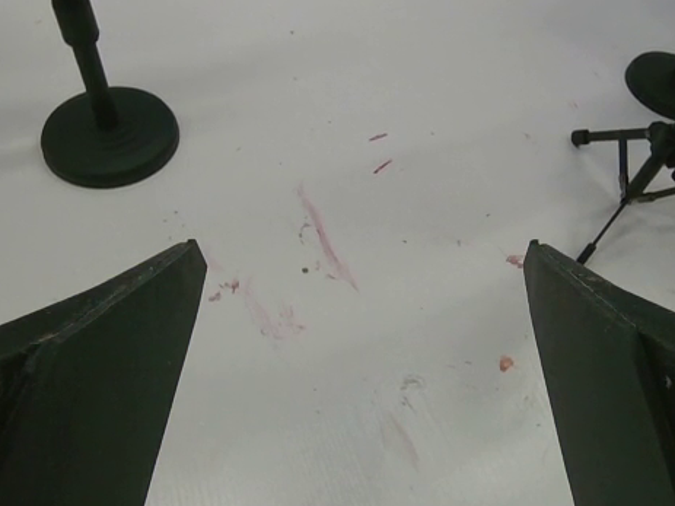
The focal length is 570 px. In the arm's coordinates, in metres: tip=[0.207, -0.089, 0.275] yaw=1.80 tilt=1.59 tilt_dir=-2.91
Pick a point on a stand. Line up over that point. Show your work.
Stand: at (110, 137)
Spot straight below the gripper: (319, 498)
Error right in the image: about -0.198 m
Error up in the image: about 0.261 m
Image right, in the arm's axes = (cos(yaw), sin(yaw)) = (cos(1.80), sin(1.80)) = (-0.227, 0.974)
Image up, in the arm's axes = (-sin(yaw), cos(yaw)) = (-0.974, -0.227)
Move = error right * image right + error up * image up = -0.198 * (-0.227, 0.974) + 0.261 * (-0.974, -0.227) = (-0.209, -0.252) m
Goal = tip + move = (0.207, -0.089) + (-0.209, -0.252) = (-0.002, -0.341) m
Length of the move = sqrt((-0.209)^2 + (-0.252)^2) = 0.327 m
Lined up to begin with (within 0.02 m)? 0.327 >= 0.02, so no
